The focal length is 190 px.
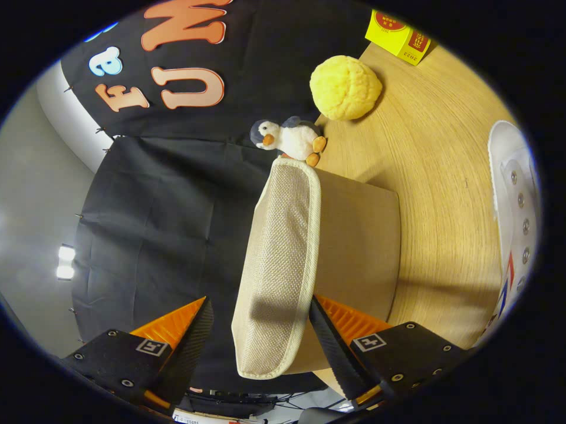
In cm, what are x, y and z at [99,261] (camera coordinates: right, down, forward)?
(-103.7, 31.7, 69.1)

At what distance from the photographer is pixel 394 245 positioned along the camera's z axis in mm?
199

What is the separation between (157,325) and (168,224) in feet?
3.032

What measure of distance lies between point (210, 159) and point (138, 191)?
0.482m

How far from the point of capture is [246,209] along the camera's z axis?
0.948 metres

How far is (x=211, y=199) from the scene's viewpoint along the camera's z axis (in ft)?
3.055

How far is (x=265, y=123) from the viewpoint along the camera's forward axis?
1.603 ft

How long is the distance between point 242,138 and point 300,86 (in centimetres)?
49.4

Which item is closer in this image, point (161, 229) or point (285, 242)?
point (285, 242)

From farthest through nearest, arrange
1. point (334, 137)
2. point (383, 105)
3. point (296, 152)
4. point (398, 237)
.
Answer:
point (296, 152)
point (334, 137)
point (383, 105)
point (398, 237)

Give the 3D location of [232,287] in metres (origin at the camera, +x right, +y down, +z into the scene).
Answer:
(-0.227, 0.406, 0.815)

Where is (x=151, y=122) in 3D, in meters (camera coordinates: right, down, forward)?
(-0.720, -0.609, 0.799)

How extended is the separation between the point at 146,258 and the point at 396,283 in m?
1.016

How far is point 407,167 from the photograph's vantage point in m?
0.221

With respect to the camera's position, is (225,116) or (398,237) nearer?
(398,237)

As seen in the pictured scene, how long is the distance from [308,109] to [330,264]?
768mm

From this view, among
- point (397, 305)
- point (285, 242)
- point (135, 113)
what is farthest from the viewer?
point (135, 113)

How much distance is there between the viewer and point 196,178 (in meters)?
0.954

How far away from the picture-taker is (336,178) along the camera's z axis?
7.32 inches

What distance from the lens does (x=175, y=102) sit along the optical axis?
0.652 meters

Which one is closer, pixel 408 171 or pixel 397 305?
pixel 397 305

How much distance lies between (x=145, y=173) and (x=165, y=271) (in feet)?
2.236

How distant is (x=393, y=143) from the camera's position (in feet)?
0.829
